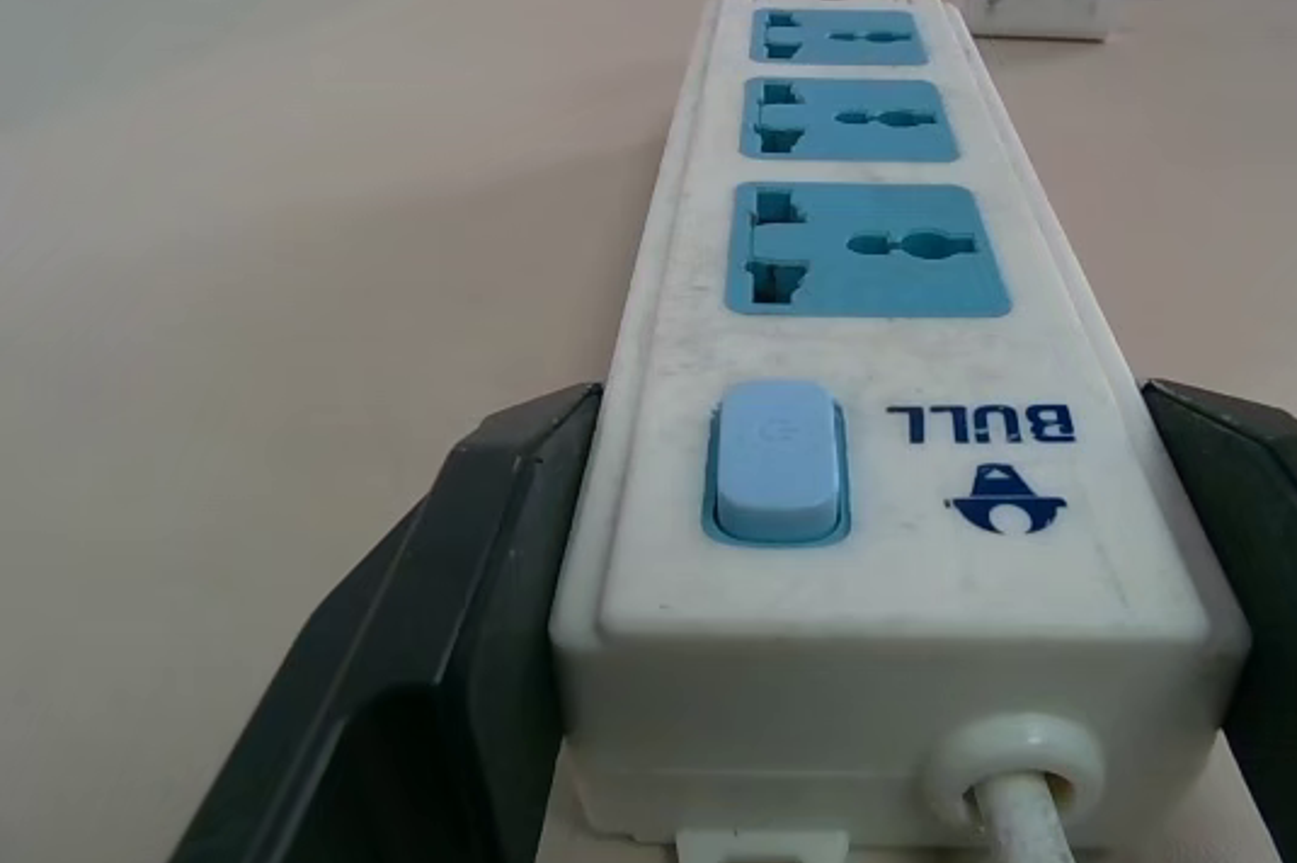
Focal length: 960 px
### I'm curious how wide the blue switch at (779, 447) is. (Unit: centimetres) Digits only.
1.1

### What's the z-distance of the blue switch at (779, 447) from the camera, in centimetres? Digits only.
8.5

